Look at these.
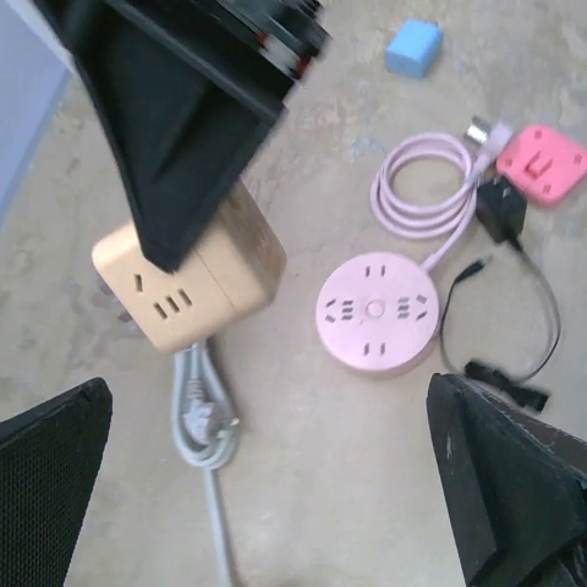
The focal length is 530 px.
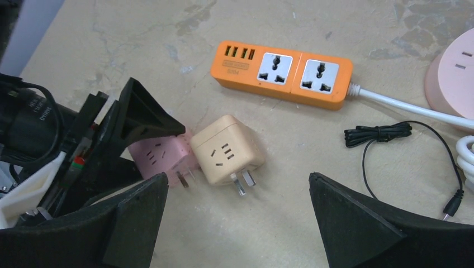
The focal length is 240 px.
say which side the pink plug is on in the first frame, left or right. Right
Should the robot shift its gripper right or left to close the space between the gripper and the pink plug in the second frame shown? Left
